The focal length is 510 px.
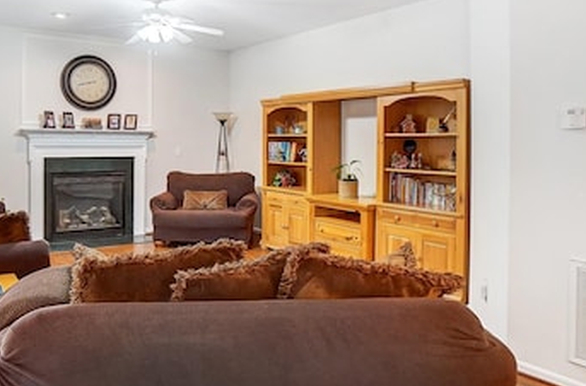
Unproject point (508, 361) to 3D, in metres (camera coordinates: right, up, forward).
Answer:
(0.59, -0.46, 1.50)

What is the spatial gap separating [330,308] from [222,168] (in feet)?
19.5

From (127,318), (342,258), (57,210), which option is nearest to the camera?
(127,318)

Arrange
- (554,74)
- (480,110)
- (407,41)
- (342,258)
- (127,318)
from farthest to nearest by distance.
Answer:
(407,41) → (480,110) → (554,74) → (342,258) → (127,318)

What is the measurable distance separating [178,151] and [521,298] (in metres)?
4.89

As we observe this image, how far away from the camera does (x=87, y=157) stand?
6.02 m

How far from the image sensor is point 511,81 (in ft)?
9.60

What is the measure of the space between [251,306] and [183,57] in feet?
19.3

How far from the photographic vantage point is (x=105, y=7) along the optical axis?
15.1 ft

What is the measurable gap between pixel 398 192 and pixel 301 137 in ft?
5.34

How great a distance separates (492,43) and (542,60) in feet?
1.37

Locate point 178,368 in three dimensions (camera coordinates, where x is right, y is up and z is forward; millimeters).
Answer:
(-277, -414, 1230)

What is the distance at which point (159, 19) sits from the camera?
14.1 ft

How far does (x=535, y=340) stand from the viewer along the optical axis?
9.69ft

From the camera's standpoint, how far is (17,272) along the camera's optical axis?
2.89 metres

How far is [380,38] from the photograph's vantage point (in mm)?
5079

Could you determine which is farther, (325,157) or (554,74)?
(325,157)

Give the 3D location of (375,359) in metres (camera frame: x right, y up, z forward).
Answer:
(0.20, -0.42, 1.36)

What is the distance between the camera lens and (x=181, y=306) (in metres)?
1.30

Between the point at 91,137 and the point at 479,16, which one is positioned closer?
the point at 479,16

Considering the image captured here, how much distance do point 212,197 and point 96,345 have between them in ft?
16.0

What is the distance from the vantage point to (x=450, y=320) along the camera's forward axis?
4.69 feet
